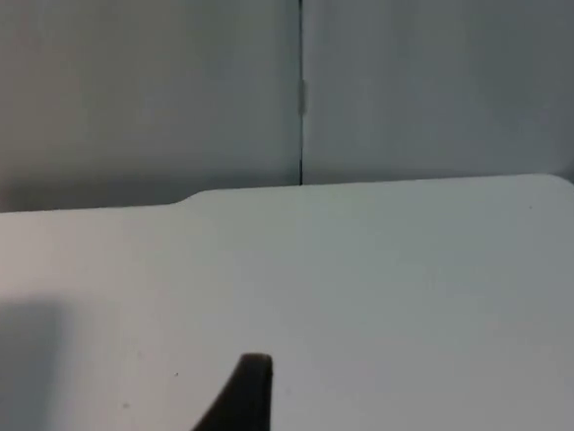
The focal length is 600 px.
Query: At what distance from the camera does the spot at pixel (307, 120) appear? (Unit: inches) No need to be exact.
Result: ~30in
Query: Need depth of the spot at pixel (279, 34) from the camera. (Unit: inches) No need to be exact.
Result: ~27in
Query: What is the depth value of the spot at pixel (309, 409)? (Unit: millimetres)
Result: ~494mm
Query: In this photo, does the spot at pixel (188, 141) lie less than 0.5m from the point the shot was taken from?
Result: No
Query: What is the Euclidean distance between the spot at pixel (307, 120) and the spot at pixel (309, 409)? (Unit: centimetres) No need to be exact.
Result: ~39cm
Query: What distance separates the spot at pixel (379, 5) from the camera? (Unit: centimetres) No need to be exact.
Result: ~68cm
